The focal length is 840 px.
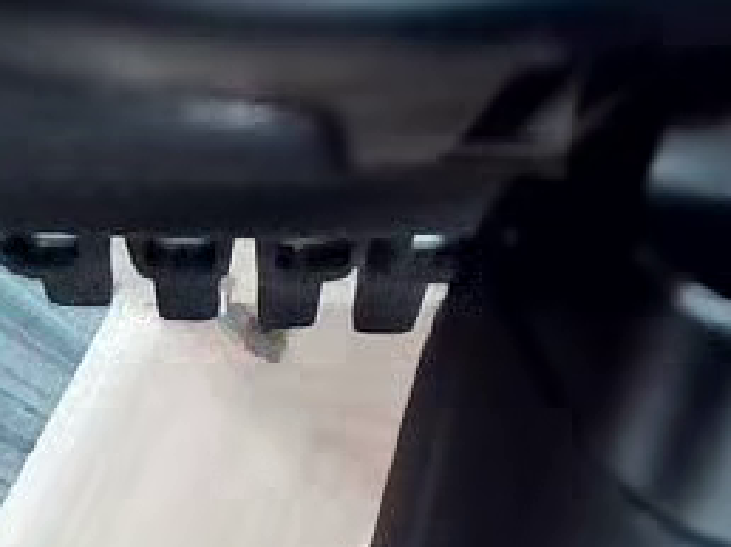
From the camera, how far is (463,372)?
0.060 meters

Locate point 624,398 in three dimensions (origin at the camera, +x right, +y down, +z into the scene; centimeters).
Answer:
(1.4, 0.7, 4.9)

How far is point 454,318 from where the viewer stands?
0.064m

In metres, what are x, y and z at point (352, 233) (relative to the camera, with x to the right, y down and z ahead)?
(-0.001, -0.004, 0.084)

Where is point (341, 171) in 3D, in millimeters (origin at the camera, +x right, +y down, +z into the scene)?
(-2, -7, 64)

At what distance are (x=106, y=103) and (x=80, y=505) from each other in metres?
0.619

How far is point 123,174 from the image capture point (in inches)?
2.67

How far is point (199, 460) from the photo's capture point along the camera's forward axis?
0.695 meters

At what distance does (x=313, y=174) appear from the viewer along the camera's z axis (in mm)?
64

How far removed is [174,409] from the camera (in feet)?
2.221

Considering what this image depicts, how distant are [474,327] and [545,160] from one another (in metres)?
0.012

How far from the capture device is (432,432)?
2.52 inches

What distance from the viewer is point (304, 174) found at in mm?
65

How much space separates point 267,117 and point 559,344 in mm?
24

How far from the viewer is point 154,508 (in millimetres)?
663
